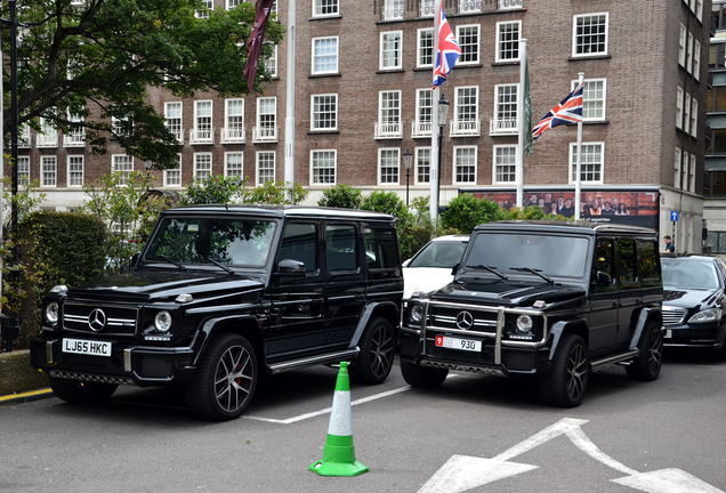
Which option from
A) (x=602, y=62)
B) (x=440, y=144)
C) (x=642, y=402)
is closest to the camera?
(x=642, y=402)

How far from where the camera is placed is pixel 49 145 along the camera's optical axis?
52.8 metres

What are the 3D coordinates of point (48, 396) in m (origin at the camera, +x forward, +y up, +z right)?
(8.70, -1.60, -3.36)

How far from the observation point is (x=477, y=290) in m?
9.05

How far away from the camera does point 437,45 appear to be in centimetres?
2016

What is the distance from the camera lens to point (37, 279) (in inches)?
368

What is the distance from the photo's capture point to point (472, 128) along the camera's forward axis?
4259cm

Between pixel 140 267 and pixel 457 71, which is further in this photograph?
pixel 457 71

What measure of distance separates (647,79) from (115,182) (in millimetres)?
33766

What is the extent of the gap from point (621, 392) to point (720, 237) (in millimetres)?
49188

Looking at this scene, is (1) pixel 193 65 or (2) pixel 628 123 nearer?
(1) pixel 193 65

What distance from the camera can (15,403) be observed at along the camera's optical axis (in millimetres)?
8359

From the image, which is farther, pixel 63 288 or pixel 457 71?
pixel 457 71

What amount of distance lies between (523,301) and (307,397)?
2.62m

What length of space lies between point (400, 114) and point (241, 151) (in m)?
9.83

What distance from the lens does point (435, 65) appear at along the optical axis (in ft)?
66.1

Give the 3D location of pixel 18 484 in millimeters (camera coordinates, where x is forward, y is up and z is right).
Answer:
(5625, -1645, -2379)

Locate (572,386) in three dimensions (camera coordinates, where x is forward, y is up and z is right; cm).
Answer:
(884, -152, 227)

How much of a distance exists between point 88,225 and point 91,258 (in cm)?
41

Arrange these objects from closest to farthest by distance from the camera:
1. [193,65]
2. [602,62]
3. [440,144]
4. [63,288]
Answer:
[63,288] < [193,65] < [440,144] < [602,62]

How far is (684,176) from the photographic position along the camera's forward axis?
45.2 m

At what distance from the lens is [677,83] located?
42.4m

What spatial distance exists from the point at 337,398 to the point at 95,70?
2036 cm
